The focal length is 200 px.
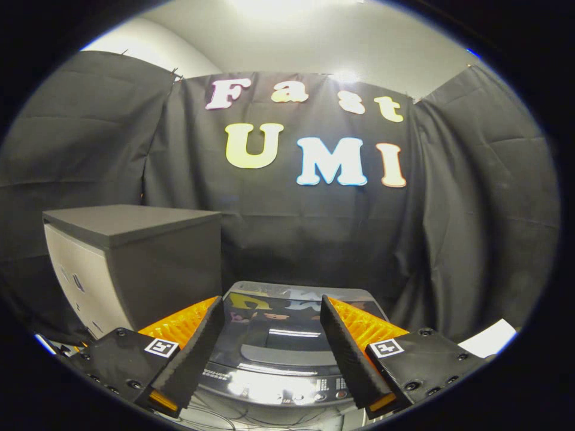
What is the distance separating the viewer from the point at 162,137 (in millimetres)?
901

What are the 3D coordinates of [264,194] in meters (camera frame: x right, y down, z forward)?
(-0.116, -0.120, 0.983)

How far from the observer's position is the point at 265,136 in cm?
101.3

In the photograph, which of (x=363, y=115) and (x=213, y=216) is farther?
(x=363, y=115)

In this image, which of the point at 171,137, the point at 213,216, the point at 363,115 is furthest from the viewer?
the point at 363,115

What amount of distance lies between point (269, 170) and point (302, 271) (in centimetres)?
62.2

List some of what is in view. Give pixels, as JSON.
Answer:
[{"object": "washing machine", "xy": [278, 353]}]

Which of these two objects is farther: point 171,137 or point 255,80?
point 255,80

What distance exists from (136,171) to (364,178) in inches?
49.30

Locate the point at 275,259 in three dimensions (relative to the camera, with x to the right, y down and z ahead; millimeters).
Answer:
(-60, 252, 956)

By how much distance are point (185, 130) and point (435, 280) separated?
1.607 metres

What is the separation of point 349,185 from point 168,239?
89.5 cm

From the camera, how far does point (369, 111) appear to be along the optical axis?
3.303 feet

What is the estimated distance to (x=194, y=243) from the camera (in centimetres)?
32.9

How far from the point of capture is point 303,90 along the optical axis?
1.019 m

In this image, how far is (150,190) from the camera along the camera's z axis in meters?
0.886

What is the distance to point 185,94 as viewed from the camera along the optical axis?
3.079 feet

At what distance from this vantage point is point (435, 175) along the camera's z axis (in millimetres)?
823
